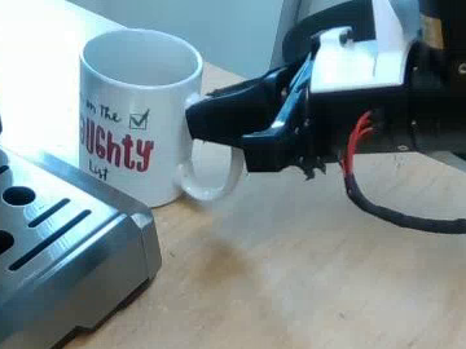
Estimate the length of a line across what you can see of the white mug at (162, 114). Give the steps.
Physical size ≈ 11.7 cm
Edges: (162, 32), (162, 204)
Apparent size = 204 - 32 = 172 px
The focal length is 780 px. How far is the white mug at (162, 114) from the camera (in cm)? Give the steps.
Depth = focal length · physical size / apparent size = 780 · 11.7 / 172 = 53.1 cm
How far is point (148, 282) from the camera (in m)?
0.494
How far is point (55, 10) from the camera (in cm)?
74.6
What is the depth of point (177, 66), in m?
0.540
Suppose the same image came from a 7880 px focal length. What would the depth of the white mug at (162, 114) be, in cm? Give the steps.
Depth = focal length · physical size / apparent size = 7880 · 11.7 / 172 = 536.0 cm
